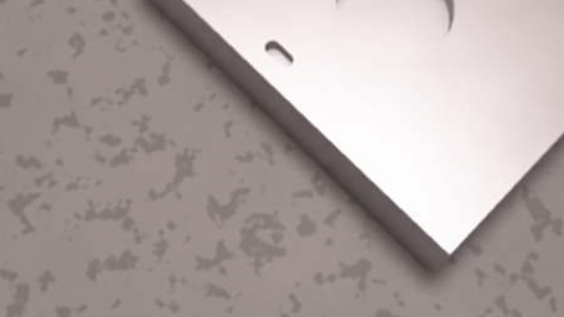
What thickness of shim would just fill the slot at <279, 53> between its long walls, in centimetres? 0.5
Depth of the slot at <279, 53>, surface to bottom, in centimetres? 0.6
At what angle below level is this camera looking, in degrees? 74
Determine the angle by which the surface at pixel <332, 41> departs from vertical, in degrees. 90
